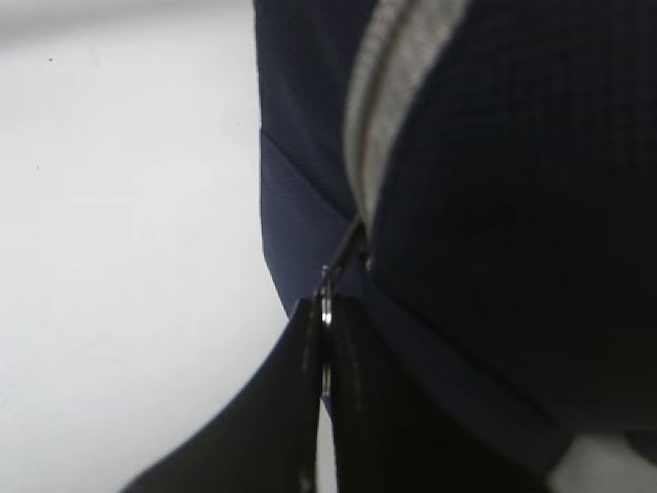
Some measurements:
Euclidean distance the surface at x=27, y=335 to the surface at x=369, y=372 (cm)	19.0
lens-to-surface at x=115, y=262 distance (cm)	24.1
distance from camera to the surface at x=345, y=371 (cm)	8.6
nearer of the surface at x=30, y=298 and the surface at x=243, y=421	surface at x=243, y=421
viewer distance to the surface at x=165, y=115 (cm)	31.6
